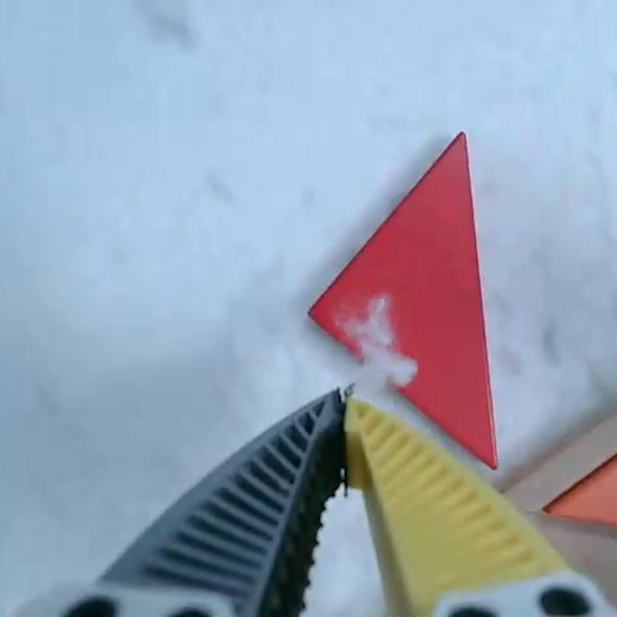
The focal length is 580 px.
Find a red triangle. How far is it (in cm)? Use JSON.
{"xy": [423, 310], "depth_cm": 16.6}
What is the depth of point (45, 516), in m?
0.167
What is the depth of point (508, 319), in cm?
17.3
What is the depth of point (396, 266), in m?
0.167
